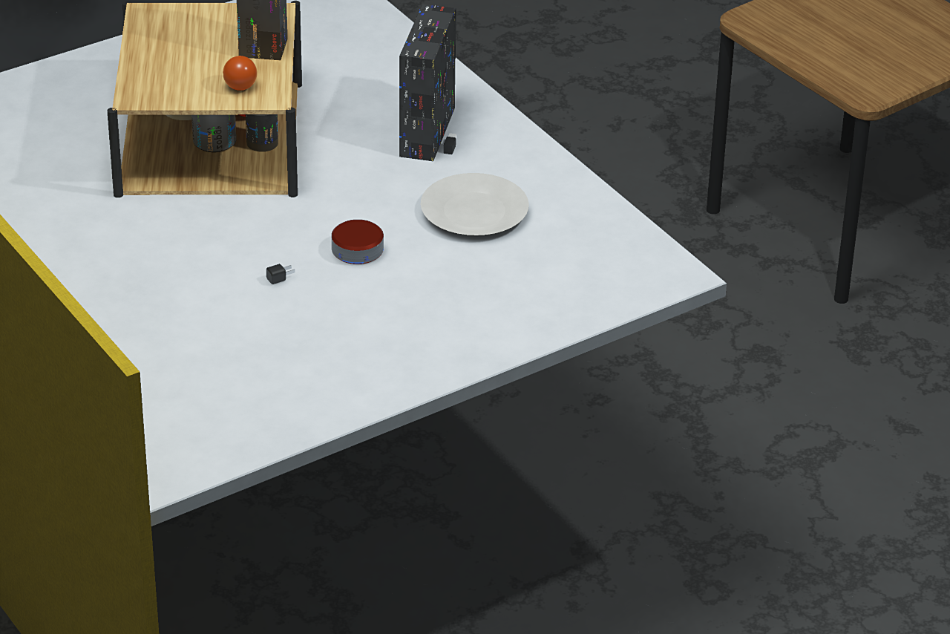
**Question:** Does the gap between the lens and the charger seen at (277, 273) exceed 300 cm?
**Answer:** Yes

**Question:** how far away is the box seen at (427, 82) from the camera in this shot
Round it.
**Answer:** 462 cm

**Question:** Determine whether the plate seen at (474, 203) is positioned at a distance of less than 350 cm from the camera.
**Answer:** No

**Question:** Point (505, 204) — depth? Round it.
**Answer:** 461 cm

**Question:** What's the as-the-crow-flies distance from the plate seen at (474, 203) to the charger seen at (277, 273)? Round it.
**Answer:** 39 cm

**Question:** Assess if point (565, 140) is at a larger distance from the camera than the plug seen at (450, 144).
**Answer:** Yes

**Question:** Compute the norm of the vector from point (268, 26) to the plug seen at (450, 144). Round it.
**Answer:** 37 cm

